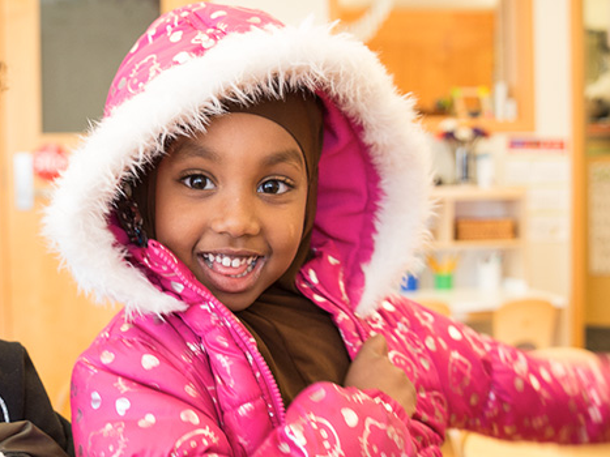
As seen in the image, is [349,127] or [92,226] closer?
[92,226]

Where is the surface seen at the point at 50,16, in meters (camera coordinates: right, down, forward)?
(-1.19, -0.99, 4.40)

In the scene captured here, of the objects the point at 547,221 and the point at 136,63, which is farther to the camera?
the point at 547,221

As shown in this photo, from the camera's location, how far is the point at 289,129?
3.03ft

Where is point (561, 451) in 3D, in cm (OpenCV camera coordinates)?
(49, 43, 172)

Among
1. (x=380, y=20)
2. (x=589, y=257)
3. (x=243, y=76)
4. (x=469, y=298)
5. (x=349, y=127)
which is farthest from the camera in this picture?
(x=380, y=20)

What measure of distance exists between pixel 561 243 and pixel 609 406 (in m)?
3.96

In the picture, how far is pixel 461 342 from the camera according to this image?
106 cm

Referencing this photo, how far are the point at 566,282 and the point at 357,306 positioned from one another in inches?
161

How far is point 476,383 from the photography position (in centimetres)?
103

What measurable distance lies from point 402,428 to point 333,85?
358 millimetres

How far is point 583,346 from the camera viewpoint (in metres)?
5.57

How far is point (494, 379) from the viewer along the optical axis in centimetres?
105

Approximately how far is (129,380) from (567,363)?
0.56 metres

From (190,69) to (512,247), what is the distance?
3937 mm

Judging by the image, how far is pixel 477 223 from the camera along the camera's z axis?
15.0 ft

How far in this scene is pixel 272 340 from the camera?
0.94 m

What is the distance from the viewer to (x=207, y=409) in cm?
83

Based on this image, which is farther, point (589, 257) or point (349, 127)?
point (589, 257)

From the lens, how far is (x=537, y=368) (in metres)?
1.07

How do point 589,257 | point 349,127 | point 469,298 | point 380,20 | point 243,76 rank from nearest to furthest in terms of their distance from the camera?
point 243,76 → point 349,127 → point 469,298 → point 589,257 → point 380,20

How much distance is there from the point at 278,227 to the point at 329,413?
0.66ft

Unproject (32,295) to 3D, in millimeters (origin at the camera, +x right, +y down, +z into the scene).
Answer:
(-1288, 322, 4367)
